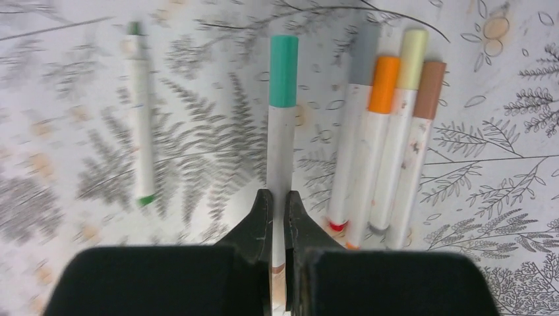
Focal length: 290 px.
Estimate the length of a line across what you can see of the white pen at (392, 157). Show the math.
Actual span: about 11.6 cm
Edges: (379, 229), (416, 30)
Span in pixels = sqrt((416 - 379)^2 + (229 - 30)^2) = 202 px
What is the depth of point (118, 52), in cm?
17.2
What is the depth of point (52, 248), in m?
0.219
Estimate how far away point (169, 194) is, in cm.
19.7
